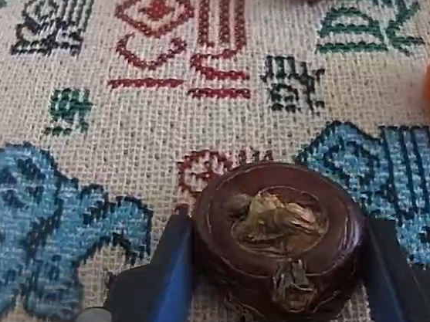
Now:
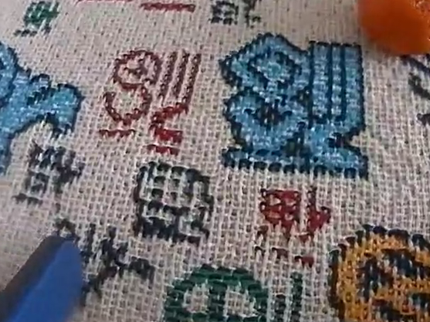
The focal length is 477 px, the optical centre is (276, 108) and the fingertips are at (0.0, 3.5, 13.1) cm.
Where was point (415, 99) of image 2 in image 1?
out of view
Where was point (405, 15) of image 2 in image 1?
out of view
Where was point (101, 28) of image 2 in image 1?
[149, 124]
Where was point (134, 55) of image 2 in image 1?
[197, 156]
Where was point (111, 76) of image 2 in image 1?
[177, 183]
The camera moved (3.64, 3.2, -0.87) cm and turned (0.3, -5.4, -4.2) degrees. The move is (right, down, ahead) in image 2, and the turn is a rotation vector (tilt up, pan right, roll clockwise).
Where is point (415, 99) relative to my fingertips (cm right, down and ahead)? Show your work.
Same point in image 1: out of view, so can't triangulate
Depth ≈ 14.4 cm
Right of the camera = (x − centre x) × depth ÷ focal length = (415 − 276) × 14.4 ÷ 477 = 4.2 cm
Down from the camera = (y − centre y) × depth ÷ focal length = (99 − 108) × 14.4 ÷ 477 = -0.3 cm
Offset = (right, down, depth) − fingertips = (4.2, -0.3, 14.4) − (0.0, 3.5, 13.1) = (4.2, -3.8, 1.3) cm
Is that point where the fingertips would close? no
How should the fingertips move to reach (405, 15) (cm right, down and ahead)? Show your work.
Same point in image 1: out of view, so can't triangulate
Depth ≈ 13.9 cm
Right of the camera ≈ 3.9 cm
Down from the camera ≈ -2.8 cm
Offset = (right, down, depth) − fingertips = (3.9, -2.8, 13.9) − (0.0, 3.5, 13.1) = (3.9, -6.3, 0.8) cm
Is that point where the fingertips would close? no
